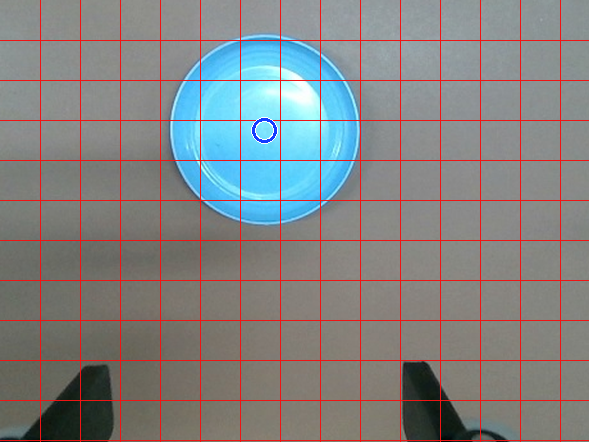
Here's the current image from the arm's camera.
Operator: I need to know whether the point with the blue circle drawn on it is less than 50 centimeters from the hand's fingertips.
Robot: Yes.
